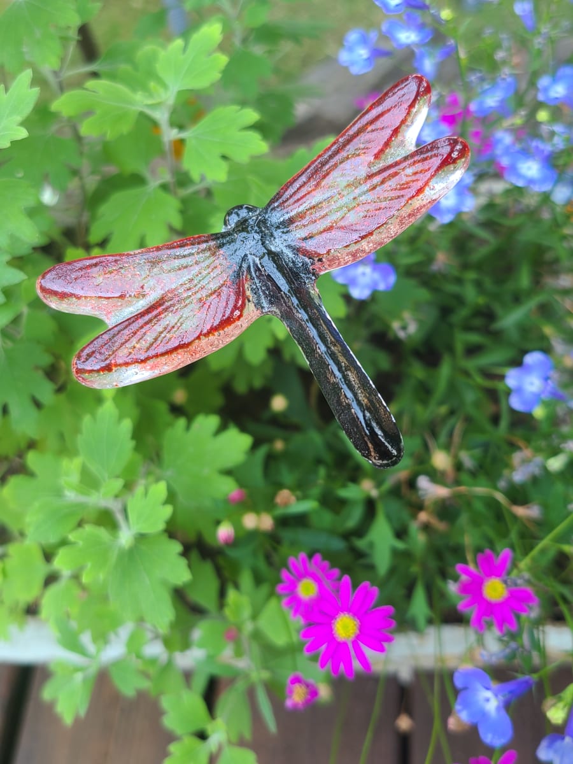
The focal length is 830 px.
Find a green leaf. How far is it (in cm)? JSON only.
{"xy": [148, 579], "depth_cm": 31.3}
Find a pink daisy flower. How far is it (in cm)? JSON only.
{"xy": [347, 627], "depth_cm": 28.6}
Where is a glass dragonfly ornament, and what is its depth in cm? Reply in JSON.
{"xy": [272, 267], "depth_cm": 24.0}
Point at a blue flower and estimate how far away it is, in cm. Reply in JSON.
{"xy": [488, 703], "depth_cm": 29.7}
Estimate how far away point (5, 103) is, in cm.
28.5
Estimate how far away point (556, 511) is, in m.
0.351
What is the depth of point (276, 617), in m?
0.369
